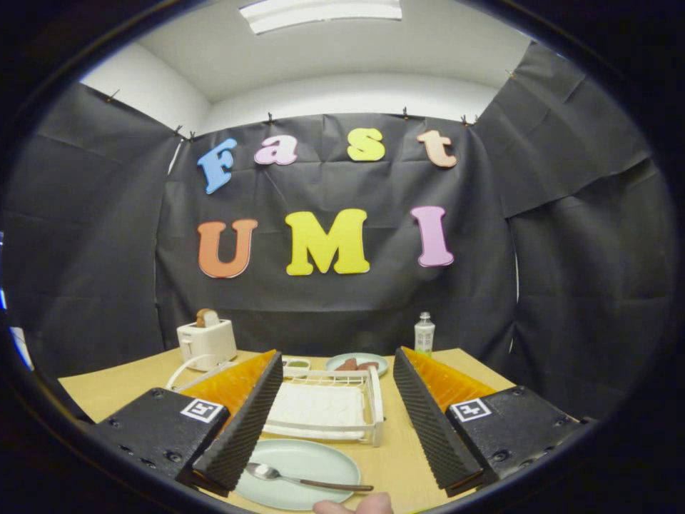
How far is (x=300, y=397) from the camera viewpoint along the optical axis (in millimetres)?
433

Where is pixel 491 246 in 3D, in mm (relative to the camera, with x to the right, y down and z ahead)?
(714, -62, 931)

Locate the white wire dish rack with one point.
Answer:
(334, 407)

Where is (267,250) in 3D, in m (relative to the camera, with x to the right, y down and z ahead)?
(-0.332, -0.032, 0.980)

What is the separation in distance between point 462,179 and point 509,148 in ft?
1.185

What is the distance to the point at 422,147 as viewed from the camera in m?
1.073

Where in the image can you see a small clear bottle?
[424, 332]

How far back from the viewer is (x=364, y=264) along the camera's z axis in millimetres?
966

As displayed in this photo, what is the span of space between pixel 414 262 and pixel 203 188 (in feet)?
3.804

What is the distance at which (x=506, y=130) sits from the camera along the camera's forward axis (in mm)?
761

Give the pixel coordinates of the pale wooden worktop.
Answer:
[398, 464]

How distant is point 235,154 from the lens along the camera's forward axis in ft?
3.478

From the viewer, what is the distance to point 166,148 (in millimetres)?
920

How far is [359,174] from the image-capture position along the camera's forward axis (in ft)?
3.419

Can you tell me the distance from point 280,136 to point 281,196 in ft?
1.489

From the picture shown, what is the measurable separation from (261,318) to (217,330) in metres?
0.298

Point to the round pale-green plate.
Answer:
[313, 456]

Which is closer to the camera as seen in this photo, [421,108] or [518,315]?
[518,315]

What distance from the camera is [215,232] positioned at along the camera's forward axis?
98.6cm

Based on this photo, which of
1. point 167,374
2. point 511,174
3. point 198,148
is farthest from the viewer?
point 198,148

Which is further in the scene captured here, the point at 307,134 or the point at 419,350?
the point at 307,134
